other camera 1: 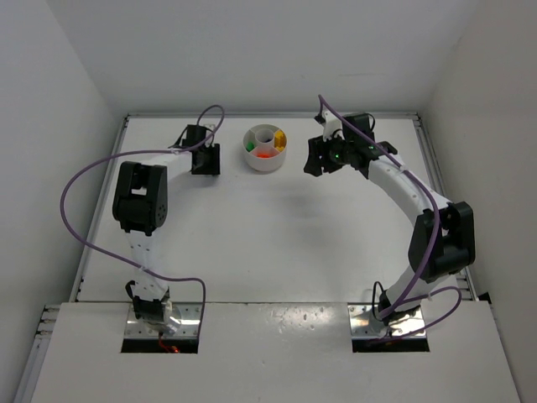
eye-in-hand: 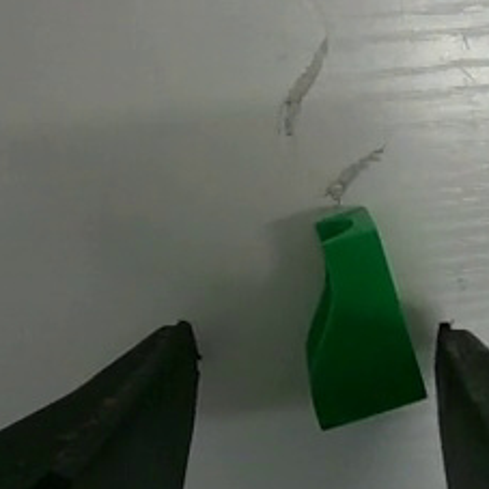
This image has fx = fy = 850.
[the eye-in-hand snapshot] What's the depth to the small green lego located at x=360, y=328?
13.9 cm
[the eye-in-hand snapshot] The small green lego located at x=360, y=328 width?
1.6 cm
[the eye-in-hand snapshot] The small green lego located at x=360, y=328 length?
3.4 cm
